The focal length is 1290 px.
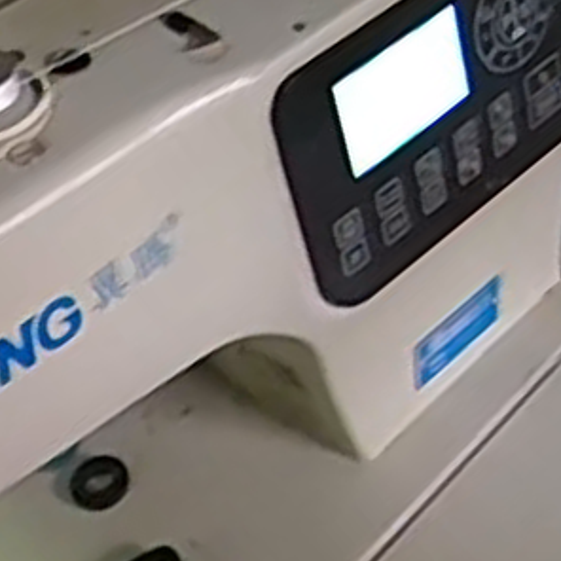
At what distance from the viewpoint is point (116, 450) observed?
0.60m

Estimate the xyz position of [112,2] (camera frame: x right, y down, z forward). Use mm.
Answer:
(-57, -94, 438)

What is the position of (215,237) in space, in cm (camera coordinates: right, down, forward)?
(-2.1, -1.4, 42.9)

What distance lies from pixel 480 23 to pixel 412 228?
81 mm

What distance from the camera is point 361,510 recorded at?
0.56m

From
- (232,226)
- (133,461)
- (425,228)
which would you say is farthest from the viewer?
(133,461)

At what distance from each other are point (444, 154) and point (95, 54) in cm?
13.9

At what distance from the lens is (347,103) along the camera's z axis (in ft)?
1.44

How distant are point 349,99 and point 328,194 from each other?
35 millimetres

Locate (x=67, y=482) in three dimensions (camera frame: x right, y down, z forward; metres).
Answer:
(-0.092, 0.087, 0.589)

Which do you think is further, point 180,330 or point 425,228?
point 425,228

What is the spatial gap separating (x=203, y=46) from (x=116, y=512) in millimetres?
239

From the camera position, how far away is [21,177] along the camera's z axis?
383 mm

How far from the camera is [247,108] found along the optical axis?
412 millimetres

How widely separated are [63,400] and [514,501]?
0.21 metres

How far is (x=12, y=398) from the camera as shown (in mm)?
402

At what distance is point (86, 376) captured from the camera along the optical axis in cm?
41.6

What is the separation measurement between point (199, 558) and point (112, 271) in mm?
186

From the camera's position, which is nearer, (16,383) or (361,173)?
(16,383)

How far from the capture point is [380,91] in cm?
44.6

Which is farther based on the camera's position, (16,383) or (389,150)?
(389,150)

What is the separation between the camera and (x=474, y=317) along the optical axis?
572 millimetres

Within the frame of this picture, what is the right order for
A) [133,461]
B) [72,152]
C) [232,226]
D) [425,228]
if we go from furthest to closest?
[133,461], [425,228], [232,226], [72,152]
